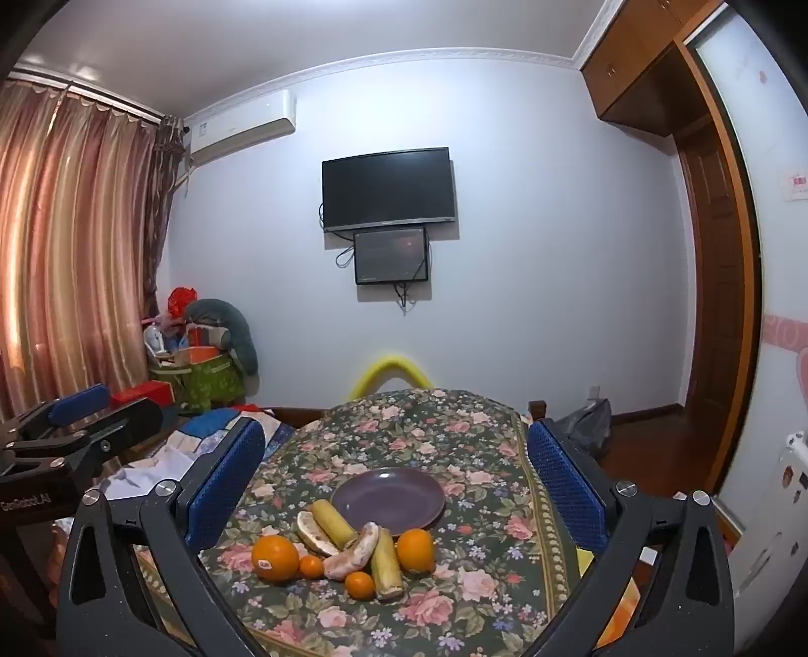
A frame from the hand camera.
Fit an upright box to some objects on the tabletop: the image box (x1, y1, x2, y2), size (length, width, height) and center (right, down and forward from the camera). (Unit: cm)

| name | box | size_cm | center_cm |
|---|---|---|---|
| orange fruit | [344, 571, 375, 600] | [3.5, 2.2, 2.6] | [-5.0, 30.7, 27.3] |
| orange fruit | [251, 535, 300, 583] | [6.1, 4.3, 4.3] | [-16.0, 29.7, 29.2] |
| orange fruit | [299, 555, 324, 579] | [3.0, 1.6, 1.9] | [-11.5, 30.8, 30.2] |
| orange fruit | [396, 529, 435, 573] | [4.4, 4.3, 5.0] | [1.6, 29.0, 32.4] |

